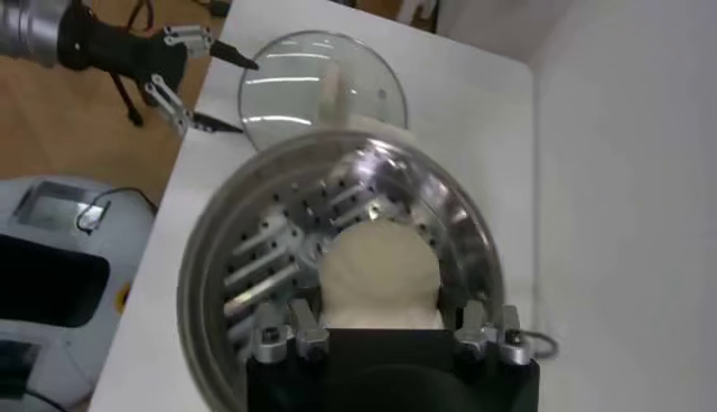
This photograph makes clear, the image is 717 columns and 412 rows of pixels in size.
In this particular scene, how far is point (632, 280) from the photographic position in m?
0.44

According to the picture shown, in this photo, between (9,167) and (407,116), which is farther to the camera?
(9,167)

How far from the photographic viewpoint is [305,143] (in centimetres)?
36.2

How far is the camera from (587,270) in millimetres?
510

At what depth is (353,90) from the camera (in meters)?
0.63

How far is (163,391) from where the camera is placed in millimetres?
450

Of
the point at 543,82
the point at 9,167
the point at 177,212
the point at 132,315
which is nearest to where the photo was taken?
the point at 132,315

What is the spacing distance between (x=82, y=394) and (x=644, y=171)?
3.912 ft

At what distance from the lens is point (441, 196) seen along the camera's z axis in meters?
0.40

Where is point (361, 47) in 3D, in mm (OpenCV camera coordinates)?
(-3, -289, 660)

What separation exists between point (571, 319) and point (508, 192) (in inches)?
8.94

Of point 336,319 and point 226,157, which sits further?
point 226,157

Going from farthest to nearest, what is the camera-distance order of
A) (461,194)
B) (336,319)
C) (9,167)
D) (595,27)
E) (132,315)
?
(9,167)
(595,27)
(132,315)
(461,194)
(336,319)

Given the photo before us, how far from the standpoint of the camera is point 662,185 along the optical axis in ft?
1.41

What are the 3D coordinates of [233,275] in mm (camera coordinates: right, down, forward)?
(-130, 69, 367)

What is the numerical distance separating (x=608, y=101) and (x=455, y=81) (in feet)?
0.83

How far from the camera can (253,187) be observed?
0.38 metres

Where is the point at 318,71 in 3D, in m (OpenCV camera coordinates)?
(-0.076, -0.234, 0.629)

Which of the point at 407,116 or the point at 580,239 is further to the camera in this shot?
the point at 407,116

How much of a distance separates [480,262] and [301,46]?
1.583 ft

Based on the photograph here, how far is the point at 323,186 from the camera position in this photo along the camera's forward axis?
42.2 centimetres

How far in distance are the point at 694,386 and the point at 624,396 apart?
78 millimetres

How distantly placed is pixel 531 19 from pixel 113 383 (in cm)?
99.6
